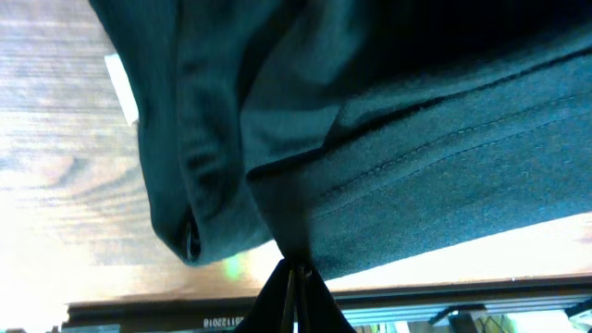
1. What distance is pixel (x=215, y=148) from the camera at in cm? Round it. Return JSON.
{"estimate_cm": 13}
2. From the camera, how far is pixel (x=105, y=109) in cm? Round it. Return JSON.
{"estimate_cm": 12}
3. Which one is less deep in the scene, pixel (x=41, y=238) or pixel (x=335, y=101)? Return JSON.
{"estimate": "pixel (x=335, y=101)"}
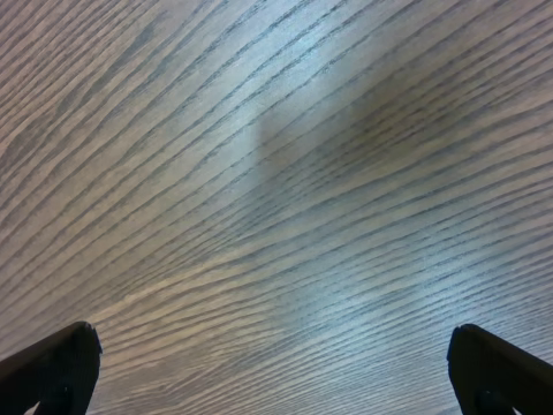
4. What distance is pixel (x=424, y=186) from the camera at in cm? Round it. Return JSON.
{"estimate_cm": 19}
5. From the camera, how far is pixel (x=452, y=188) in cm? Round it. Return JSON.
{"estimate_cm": 19}
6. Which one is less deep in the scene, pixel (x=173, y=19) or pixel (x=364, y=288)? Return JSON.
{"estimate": "pixel (x=173, y=19)"}
